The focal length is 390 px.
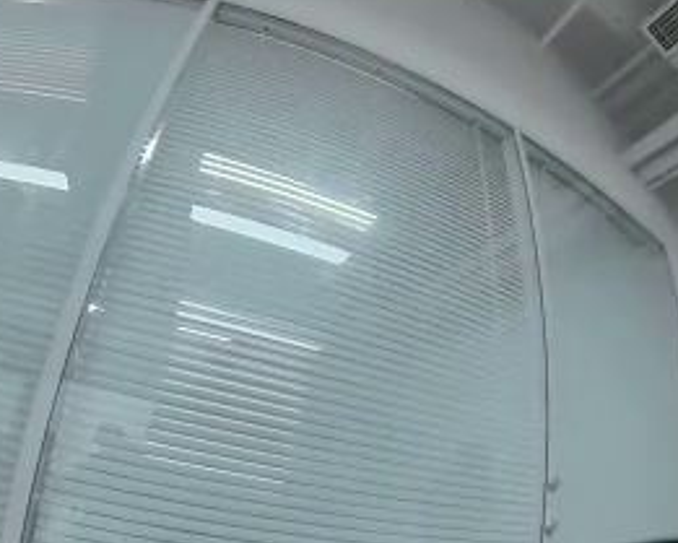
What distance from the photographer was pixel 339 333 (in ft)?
1.775

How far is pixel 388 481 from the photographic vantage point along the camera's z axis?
1.589 feet

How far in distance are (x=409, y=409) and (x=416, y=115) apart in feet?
1.931

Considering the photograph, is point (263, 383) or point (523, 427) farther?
point (523, 427)

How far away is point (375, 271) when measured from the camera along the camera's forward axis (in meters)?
0.614

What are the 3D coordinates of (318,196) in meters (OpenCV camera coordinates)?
(-0.031, -0.118, 0.631)

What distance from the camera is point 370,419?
1.668 feet

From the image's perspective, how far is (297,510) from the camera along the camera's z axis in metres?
0.415

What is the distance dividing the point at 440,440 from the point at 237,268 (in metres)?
0.384

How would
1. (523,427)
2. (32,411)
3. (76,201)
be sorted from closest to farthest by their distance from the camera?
(32,411)
(76,201)
(523,427)

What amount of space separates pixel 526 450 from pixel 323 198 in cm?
53.9

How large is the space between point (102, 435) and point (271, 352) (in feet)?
0.759

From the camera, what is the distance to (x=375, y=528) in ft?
1.474

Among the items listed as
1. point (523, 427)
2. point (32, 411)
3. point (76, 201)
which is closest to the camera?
point (32, 411)

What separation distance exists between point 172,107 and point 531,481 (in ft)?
2.793

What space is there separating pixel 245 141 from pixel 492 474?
0.655 meters

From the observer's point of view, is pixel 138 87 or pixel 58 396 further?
pixel 138 87

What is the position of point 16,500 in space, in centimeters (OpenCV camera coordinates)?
(-34.6, 23.3, 28.3)

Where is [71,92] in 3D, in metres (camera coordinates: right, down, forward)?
(-0.388, -0.300, 0.518)

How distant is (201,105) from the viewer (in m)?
0.612

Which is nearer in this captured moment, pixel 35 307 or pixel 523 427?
pixel 35 307

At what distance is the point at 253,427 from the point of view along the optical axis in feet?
1.428

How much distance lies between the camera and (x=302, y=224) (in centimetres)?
59.3
